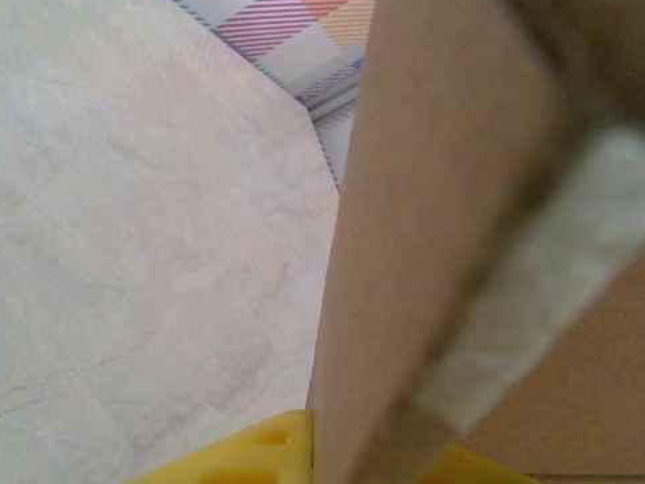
The nearer to the camera, of the spot at (60,157) and the spot at (307,130), is the spot at (60,157).
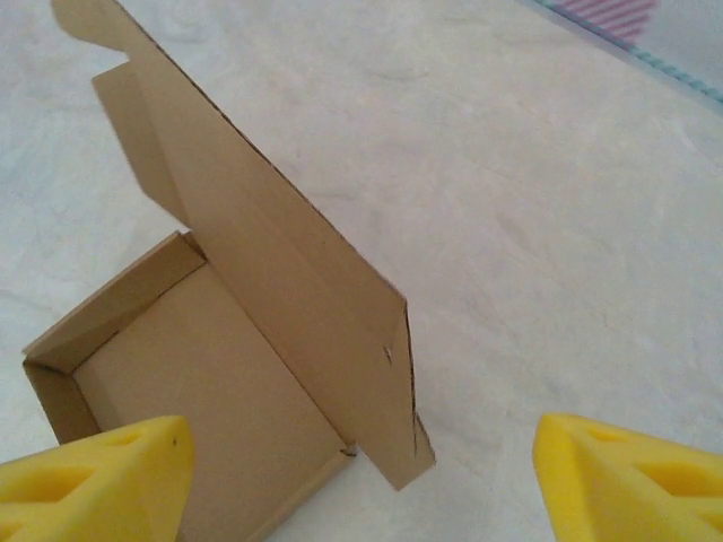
The nearer to the camera, of the spot at (458,474) and the spot at (393,332), is the spot at (393,332).
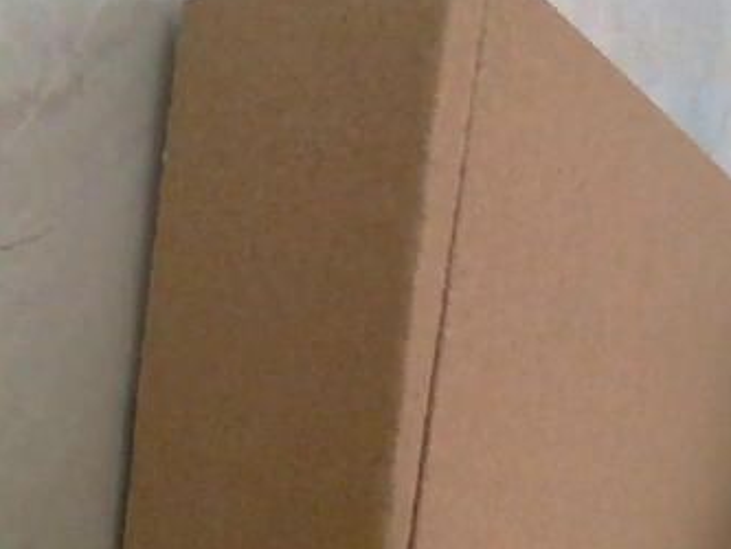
The nearer to the camera, of the spot at (532,334) and the spot at (681,95), is the spot at (532,334).
